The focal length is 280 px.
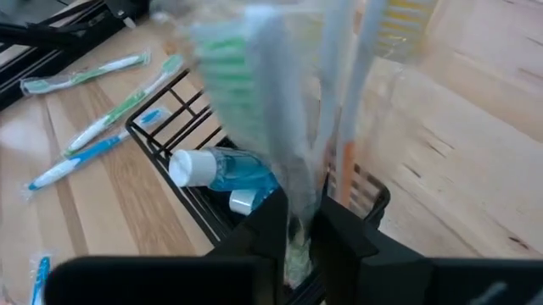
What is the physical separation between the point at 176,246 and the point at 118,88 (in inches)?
9.43

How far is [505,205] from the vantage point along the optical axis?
192 millimetres

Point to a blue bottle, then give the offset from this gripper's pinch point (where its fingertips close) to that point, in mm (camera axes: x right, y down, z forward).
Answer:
[227,166], offset (-39, -10, 73)

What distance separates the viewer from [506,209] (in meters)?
0.191

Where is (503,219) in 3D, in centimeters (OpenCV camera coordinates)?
(16.0, 4.6, 18.9)

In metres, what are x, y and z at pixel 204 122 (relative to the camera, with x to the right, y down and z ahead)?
(-0.073, -0.034, 0.298)

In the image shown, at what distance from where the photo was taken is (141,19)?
0.426 m

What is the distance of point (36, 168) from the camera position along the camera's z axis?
1.093ft

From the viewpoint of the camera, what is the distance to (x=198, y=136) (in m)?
0.292

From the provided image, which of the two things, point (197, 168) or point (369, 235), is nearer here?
point (369, 235)

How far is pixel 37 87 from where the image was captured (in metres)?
0.393

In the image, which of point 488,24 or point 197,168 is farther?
point 488,24

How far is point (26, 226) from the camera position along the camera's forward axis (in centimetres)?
29.4

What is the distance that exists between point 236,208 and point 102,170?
0.189 metres

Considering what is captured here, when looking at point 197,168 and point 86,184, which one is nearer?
point 197,168

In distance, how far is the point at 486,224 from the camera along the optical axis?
0.190 metres

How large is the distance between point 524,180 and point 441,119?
2.80 inches

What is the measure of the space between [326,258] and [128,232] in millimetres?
236
